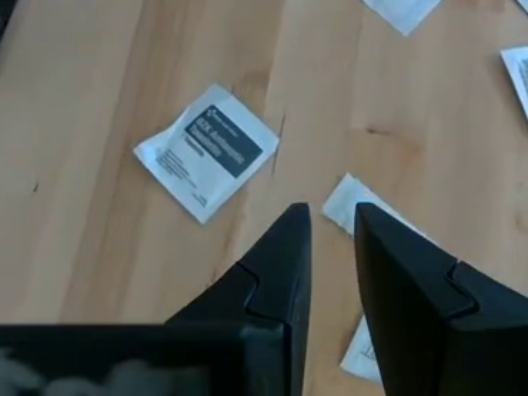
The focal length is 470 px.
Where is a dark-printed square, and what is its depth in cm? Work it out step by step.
Position in the image: (207, 147)
Edges: (166, 188), (247, 110)
Span in pixels = sqrt((247 - 166)^2 + (188 - 110)^2) = 112 px
Real span: about 5.6 cm
Distance from the camera = focal length * real span / span in pixels = 470 * 5.6 / 112 = 23.5 cm
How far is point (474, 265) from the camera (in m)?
0.232
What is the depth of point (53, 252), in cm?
21.0
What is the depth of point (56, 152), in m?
0.224
